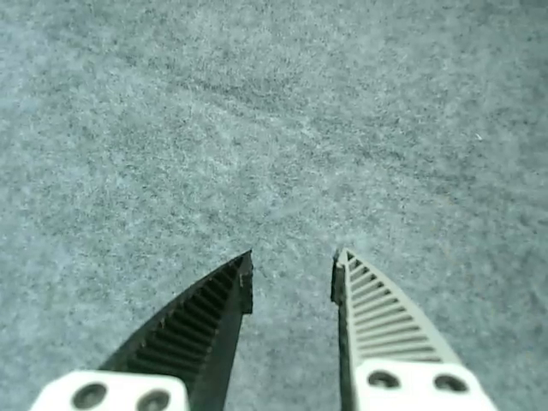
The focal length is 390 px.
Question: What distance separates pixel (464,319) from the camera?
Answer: The z-distance from the camera to pixel (464,319) is 13.8cm.

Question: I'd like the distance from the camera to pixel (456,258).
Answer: The scene depth at pixel (456,258) is 14.1cm.

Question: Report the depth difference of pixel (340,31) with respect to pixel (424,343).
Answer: The depth of pixel (340,31) minus the depth of pixel (424,343) comes out to 7.2cm.

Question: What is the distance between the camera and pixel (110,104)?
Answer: The camera sees pixel (110,104) at a depth of 15.5cm.

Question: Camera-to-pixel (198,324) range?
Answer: The camera is separated from pixel (198,324) by 9.5cm.

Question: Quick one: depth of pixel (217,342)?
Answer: The distance between the lens and pixel (217,342) is 9.5cm.

